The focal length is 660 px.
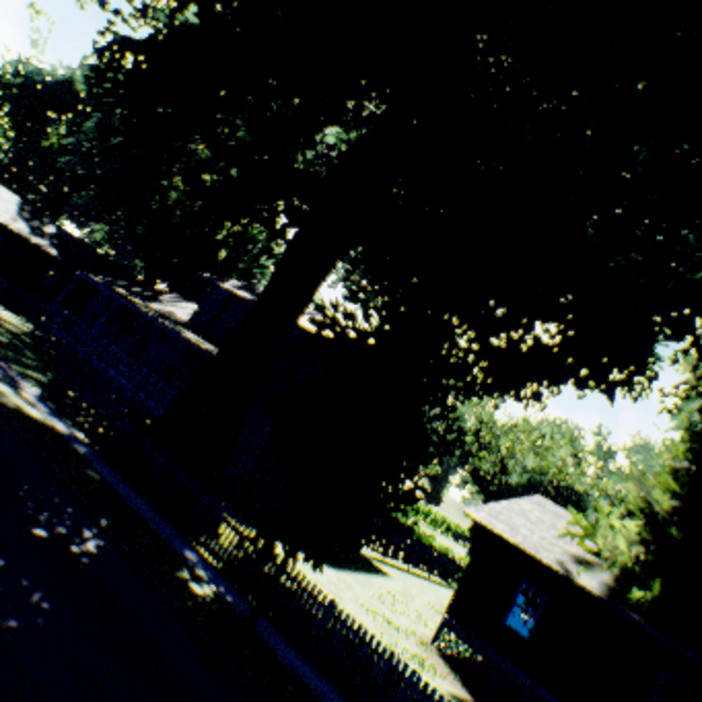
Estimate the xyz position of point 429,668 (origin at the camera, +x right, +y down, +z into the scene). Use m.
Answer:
(2.52, 9.34, 22.28)

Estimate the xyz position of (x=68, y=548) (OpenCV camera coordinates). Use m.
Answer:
(-5.40, 3.60, 14.16)

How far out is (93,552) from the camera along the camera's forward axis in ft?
48.4

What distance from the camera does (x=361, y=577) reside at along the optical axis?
1184 inches

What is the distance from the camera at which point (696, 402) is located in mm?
23316

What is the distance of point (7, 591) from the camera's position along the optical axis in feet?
36.7

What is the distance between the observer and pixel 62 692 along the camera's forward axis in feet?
31.7

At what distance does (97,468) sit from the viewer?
20606mm

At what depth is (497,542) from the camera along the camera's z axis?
26035mm

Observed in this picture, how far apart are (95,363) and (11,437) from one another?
18.2 metres

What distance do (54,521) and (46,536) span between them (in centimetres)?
101

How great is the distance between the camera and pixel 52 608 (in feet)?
37.9

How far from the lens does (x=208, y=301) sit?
41617mm

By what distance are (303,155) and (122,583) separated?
17868 mm

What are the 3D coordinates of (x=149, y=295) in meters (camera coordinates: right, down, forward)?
(-14.03, -4.41, 47.43)
